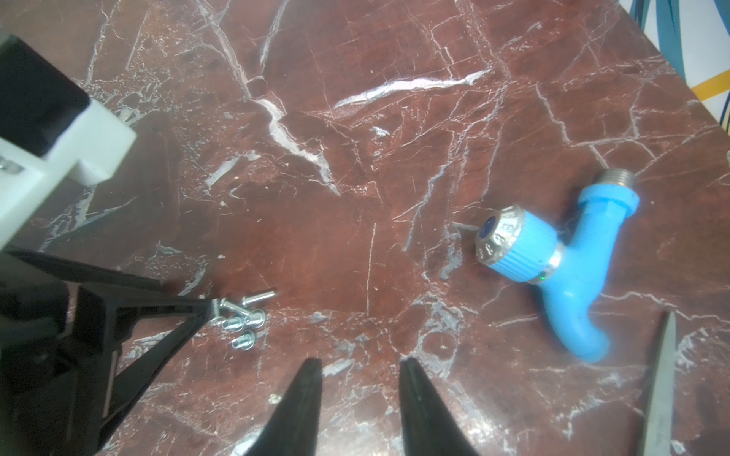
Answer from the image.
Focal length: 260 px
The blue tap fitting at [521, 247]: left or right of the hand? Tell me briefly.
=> Right, that's it.
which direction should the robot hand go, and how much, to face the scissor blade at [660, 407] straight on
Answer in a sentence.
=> 17.0 centimetres to the right and 6.4 centimetres down should do it.
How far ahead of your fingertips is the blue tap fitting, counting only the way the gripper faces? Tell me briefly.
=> Roughly 5.9 centimetres ahead of the tips.
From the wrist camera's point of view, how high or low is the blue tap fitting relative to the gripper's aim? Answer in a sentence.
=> That's 1.4 centimetres up, gripper frame.
